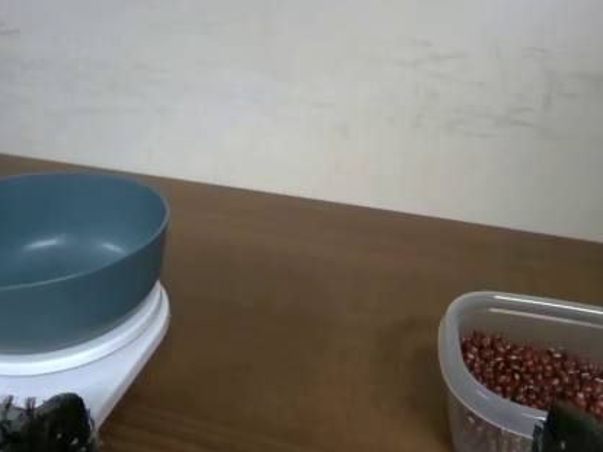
The dark red beans at (557, 382) is, relative to the gripper in this image, on the right.
From the camera's view, the hand is located, with respect to the teal bowl at (18, 251), on the right.
In this shot, the vertical image direction of the dark red beans at (557, 382) with respect to the teal bowl at (18, 251) is down.
